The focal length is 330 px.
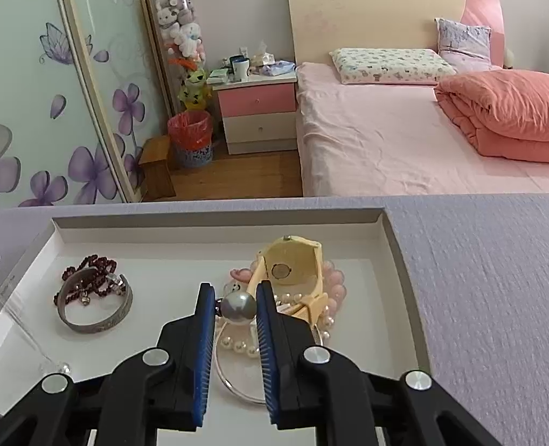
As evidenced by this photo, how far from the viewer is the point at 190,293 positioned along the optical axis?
0.251m

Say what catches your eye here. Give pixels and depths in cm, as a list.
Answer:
- grey pearl (237, 307): 12.4 cm
- white tray (404, 291): 20.9 cm

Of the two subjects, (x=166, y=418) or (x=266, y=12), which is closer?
(x=166, y=418)

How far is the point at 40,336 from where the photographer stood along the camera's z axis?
0.702ft

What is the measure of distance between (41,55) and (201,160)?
1103mm

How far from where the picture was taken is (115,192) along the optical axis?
1476mm

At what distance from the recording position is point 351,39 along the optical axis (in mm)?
1753

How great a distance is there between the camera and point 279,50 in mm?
1883

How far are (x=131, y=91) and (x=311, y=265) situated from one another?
68.21 inches

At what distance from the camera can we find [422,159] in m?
0.969

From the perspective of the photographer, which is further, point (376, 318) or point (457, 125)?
point (457, 125)

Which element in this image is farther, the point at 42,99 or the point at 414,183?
the point at 42,99

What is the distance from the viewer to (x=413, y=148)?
40.24 inches

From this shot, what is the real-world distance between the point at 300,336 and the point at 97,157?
1.506 metres

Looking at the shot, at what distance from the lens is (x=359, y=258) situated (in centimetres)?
26.4

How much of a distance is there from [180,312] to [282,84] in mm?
1682

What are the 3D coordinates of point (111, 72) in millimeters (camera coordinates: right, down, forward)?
(-783, -739, 1363)

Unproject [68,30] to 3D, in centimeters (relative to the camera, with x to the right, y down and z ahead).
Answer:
(-83.7, -80.6, 101.6)
